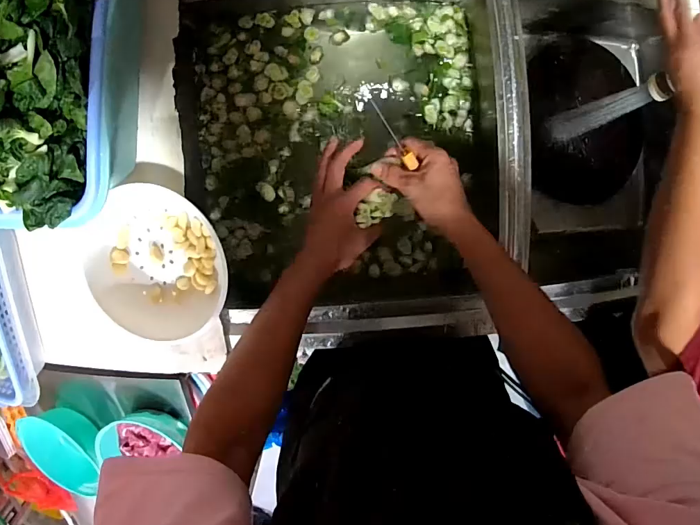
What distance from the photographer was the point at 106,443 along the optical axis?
67.6 cm

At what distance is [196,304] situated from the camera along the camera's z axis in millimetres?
580

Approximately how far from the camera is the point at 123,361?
0.619 metres

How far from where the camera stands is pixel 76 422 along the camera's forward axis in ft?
2.358

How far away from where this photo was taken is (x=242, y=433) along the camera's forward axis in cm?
39.0

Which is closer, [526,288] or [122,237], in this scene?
[526,288]

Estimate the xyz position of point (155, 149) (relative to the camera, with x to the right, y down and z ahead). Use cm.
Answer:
(-26.5, -14.9, 52.3)

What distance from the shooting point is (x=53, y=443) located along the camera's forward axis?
758 millimetres

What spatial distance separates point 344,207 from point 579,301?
42.8cm

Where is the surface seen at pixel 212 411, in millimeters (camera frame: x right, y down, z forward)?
(-131, 149, 385)

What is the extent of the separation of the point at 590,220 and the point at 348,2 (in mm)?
677

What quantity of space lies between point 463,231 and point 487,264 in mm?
46

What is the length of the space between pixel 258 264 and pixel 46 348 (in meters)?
0.440

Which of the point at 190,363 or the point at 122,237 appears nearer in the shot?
the point at 122,237

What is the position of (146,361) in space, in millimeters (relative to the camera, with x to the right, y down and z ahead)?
(-322, 167, 620)

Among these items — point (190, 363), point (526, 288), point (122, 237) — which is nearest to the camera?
point (526, 288)

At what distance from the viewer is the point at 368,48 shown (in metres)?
0.729

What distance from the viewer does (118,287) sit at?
0.561 m

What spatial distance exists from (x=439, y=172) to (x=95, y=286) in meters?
0.486

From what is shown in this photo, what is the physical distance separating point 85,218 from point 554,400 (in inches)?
21.35

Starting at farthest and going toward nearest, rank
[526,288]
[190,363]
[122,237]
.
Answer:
[190,363], [122,237], [526,288]

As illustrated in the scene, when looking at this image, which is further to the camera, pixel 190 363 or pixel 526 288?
pixel 190 363

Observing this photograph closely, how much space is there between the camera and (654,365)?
14.63 inches
